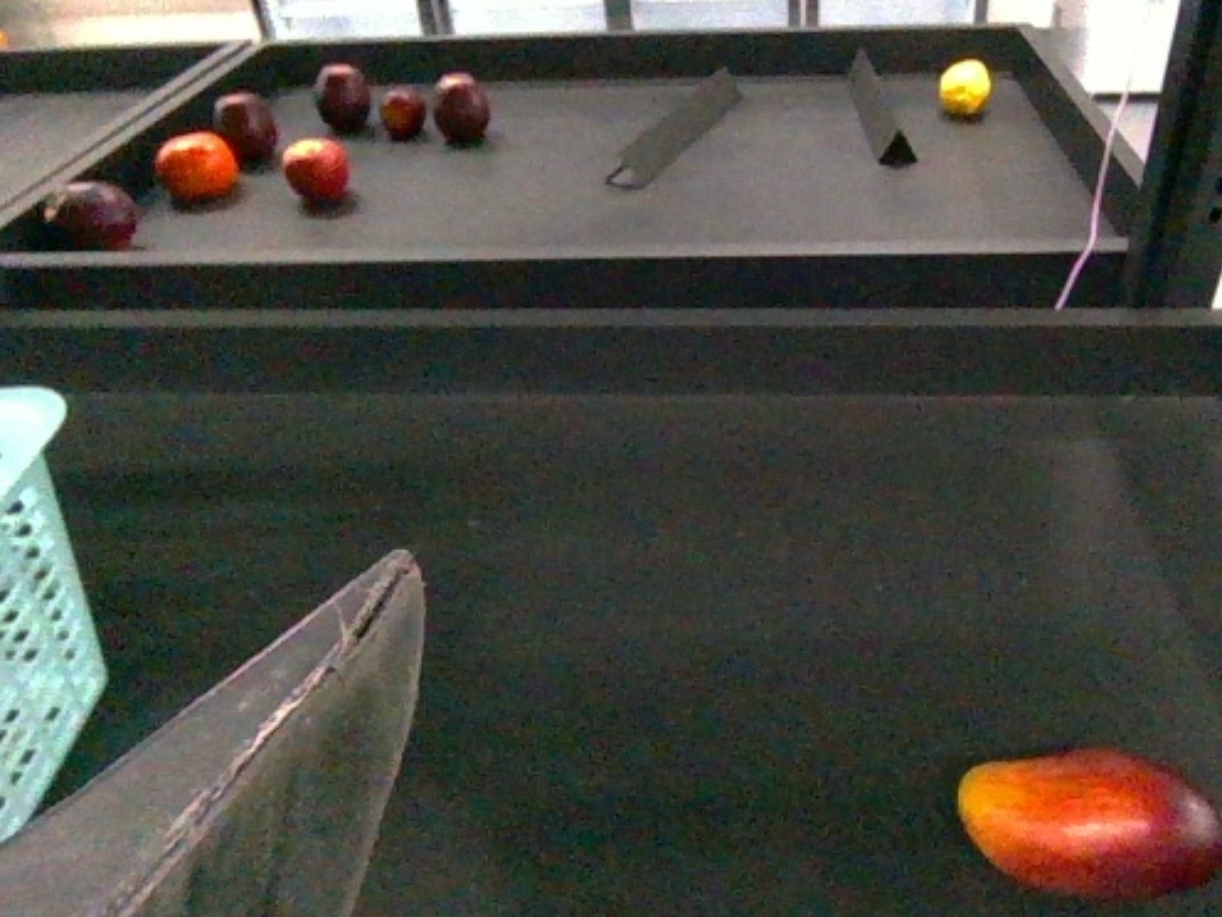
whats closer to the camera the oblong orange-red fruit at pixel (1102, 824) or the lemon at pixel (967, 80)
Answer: Should be the oblong orange-red fruit.
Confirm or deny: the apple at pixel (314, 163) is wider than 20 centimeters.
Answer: No
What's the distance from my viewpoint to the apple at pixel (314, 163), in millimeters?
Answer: I'd say 1170 millimeters.
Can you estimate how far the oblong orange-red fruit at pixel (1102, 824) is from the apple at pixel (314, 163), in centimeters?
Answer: Just about 109.1 centimeters.
